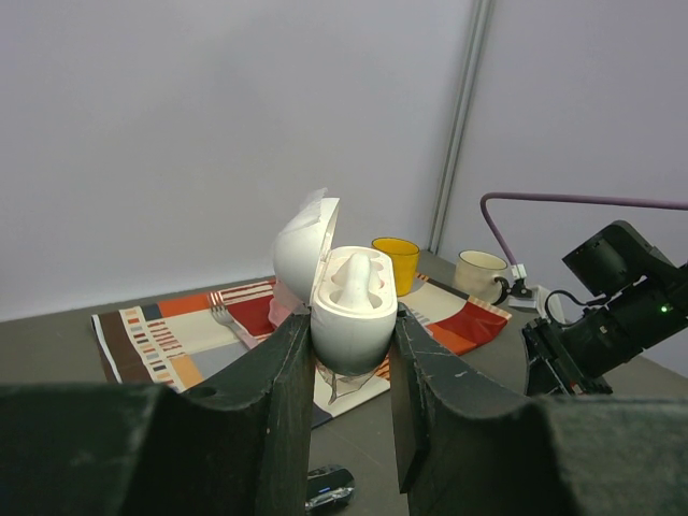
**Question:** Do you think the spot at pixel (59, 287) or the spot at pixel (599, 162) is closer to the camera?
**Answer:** spot at pixel (59, 287)

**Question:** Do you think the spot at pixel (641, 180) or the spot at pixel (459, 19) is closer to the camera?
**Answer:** spot at pixel (641, 180)

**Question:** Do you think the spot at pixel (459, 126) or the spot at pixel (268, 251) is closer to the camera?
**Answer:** spot at pixel (268, 251)

